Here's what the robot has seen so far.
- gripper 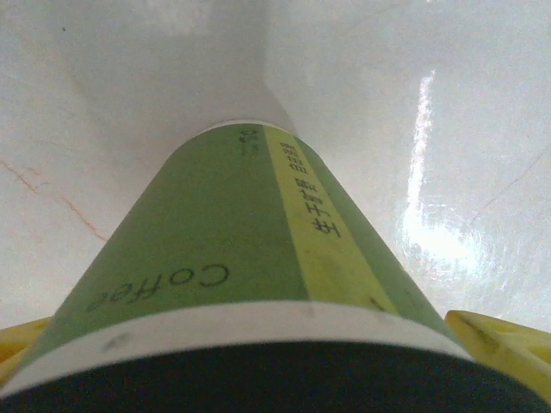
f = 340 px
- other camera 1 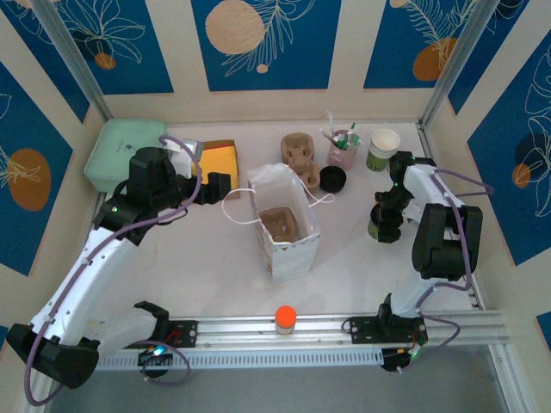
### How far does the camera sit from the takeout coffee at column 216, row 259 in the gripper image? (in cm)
5.2 cm

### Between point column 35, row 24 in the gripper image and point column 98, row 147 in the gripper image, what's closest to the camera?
point column 35, row 24 in the gripper image

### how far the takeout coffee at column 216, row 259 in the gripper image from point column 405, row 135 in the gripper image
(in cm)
10.3 cm

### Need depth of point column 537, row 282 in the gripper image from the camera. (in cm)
17.9 cm

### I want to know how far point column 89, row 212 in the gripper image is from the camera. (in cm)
13.6 cm

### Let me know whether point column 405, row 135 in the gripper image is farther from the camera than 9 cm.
yes

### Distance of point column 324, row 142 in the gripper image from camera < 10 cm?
no

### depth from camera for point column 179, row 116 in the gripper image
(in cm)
11.8 cm

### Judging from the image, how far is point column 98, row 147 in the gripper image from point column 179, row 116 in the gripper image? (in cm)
3.2 cm

